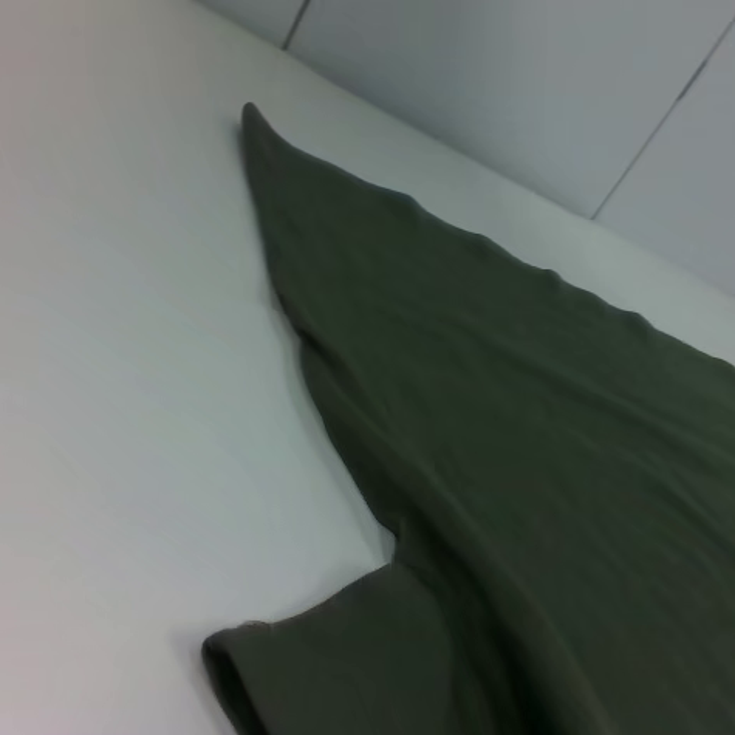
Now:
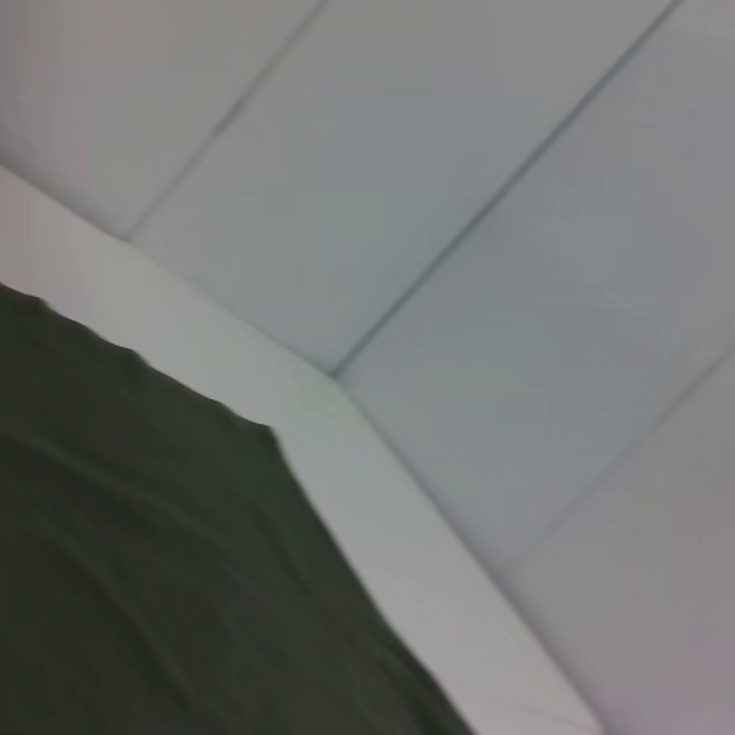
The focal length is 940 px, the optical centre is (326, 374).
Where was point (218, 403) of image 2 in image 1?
[722, 361]
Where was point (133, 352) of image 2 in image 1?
[637, 314]
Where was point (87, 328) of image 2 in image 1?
[595, 295]
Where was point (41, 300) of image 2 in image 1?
[553, 272]
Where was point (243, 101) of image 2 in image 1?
[712, 62]
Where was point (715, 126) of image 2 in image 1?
out of view
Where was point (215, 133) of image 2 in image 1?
[683, 100]
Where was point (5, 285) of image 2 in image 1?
[524, 262]
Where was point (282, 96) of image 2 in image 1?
out of view
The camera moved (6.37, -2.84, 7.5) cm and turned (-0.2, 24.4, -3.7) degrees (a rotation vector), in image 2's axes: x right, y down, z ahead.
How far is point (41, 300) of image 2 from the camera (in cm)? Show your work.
Same point in image 1: (553, 272)
Lens distortion: small
Without the rotation = (553, 272) rotated by (0.2, -24.4, 3.7) degrees = (153, 272)
Disparity in x = 153 - 41 = 112 px
Pixels from centre = 153 - 326 = -173 px
Depth = (focal length · move right - pixels from centre · move ahead) / disparity = (940 · 6.37 - (-173) · 7.5) / 112 = (5987.8 - (-1297.5)) / 112 = 7285.3 / 112 = 65.0 cm
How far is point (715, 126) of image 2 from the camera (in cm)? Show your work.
Same point in image 1: out of view, so can't triangulate
Depth ≈ 107.0 cm
